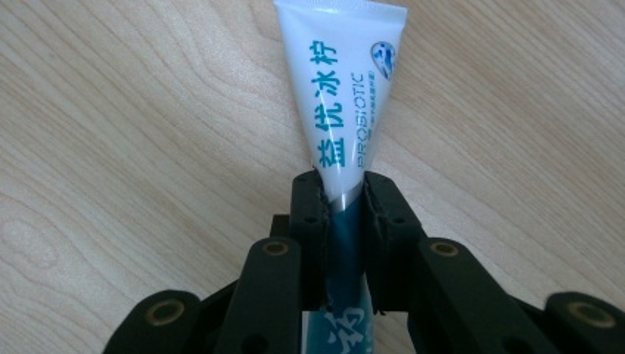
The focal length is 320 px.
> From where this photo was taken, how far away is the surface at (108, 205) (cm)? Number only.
12.1
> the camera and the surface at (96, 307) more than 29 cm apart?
Nope.
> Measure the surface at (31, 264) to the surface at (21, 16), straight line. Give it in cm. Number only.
9.5
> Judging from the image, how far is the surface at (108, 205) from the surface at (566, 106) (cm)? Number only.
18.2
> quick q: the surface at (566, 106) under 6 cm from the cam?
Nope.
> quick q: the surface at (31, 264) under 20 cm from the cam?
Yep.
